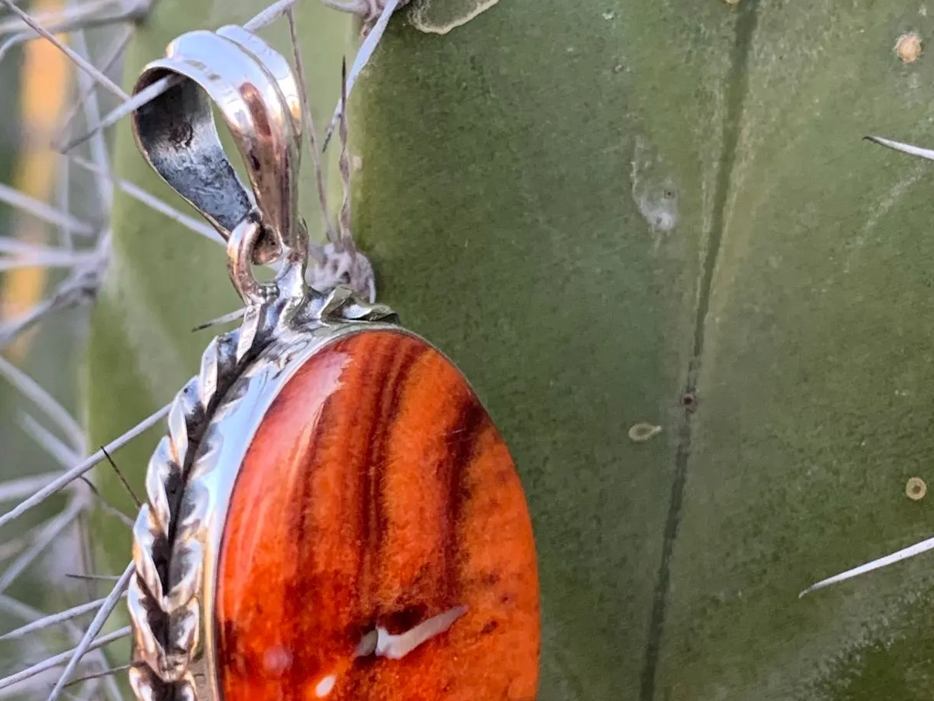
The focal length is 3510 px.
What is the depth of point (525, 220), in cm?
18.5
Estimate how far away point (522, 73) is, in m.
0.183
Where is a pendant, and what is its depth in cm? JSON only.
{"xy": [321, 552], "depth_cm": 16.8}
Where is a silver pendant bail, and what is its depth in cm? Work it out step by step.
Pixel: (257, 133)
Opposite edges: (194, 36), (269, 269)
Size in the image = √((269 - 194)² + (269 - 36)²) = 245 px
Real size ≈ 1.2 cm
Distance from the camera = focal length · real size / size in the image = 3510 · 1.2 / 245 = 17.2 cm
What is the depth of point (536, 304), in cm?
18.6
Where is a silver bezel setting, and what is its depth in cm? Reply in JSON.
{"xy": [191, 598], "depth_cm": 16.7}
